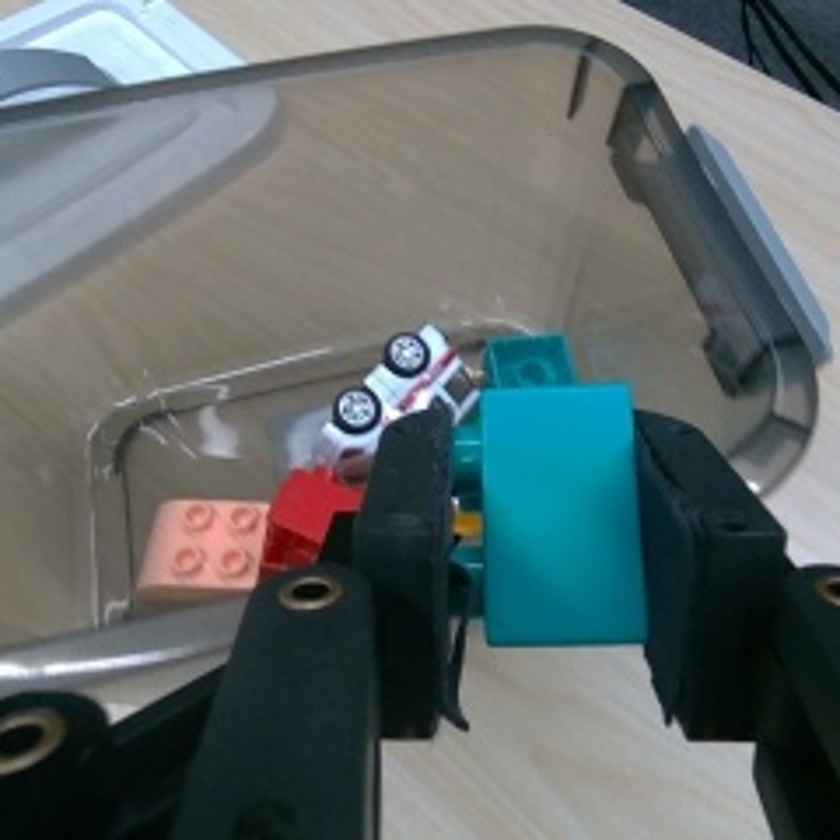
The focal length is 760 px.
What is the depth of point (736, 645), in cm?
7.5
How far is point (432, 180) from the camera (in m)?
0.278
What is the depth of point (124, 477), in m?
0.299
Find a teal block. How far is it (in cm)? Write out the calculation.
Position in the image: (561, 537)
Opposite edges: (557, 390), (566, 642)
Span in pixels = √((566 - 557)² + (642 - 390)²) = 252 px
Real span ≈ 3.1 cm
Distance from the camera = focal length × real span / span in pixels = 760 × 3.1 / 252 = 9.3 cm
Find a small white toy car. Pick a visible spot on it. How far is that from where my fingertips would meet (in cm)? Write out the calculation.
Where the fingertips would meet: at (531, 463), depth ≈ 11.2 cm
Small white toy car: at (418, 376), depth ≈ 27.4 cm
Forward = object depth - fingertip depth = 27.4 - 11.2 = 16.2 cm
Right of the fingertips ≈ -2.8 cm
Down from the fingertips ≈ -2.2 cm
Total distance = √(forward² + right² + down²) = √(16.2² + (-2.8)² + (-2.2)²) = 16.6 cm
